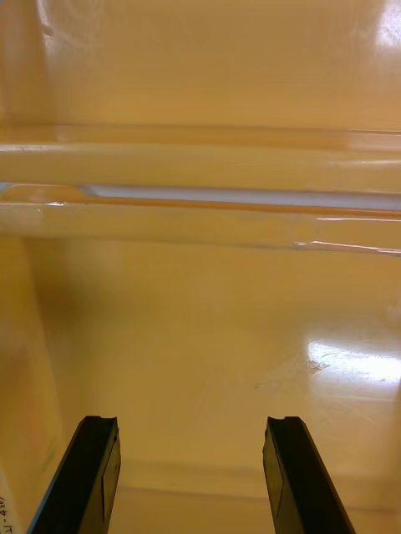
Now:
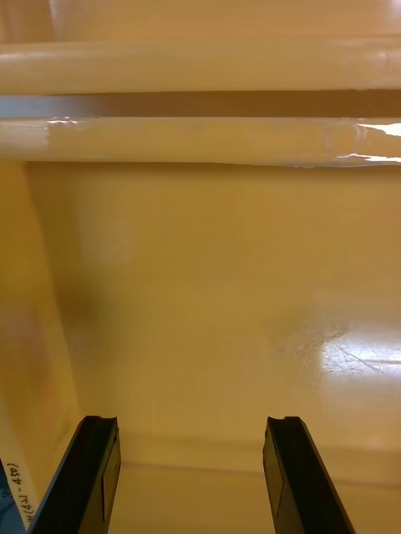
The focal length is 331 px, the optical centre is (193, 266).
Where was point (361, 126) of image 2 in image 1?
[318, 219]
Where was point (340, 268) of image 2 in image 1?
[310, 314]
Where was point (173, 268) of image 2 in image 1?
[156, 310]
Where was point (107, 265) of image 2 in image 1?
[94, 306]
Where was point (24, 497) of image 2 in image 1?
[9, 527]
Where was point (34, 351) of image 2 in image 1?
[23, 387]
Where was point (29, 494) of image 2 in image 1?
[14, 524]
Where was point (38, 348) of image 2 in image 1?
[27, 383]
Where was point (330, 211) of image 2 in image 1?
[301, 264]
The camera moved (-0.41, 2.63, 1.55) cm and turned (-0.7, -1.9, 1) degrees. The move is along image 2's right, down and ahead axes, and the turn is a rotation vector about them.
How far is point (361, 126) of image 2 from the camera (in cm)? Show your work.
In image 1: (318, 219)
Lens distortion: small
Without the rotation = (318, 219) rotated by (0.7, 1.9, -1) degrees = (330, 212)
Shift in y = 212 − 126 = 86 px
Pixels from centre = 212 − 266 = -54 px
Depth = (focal length × move down − pixels from centre × move ahead) / shift = (331 × 2.63 − (-54) × 1.55) / 86 = (870.53 − (-83.7)) / 86 = 954.23 / 86 = 11.1 cm
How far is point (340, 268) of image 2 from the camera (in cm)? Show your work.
In image 1: (310, 314)
Lens distortion: small
Without the rotation = (310, 314) rotated by (0.7, 1.9, -1) degrees = (323, 308)
Shift in y = 308 − 268 = 40 px
Pixels from centre = 308 − 266 = 42 px
Depth = (focal length × move down − pixels from centre × move ahead) / shift = (331 × 2.63 − 42 × 1.55) / 40 = (870.53 − 65.1) / 40 = 805.43 / 40 = 20.1 cm
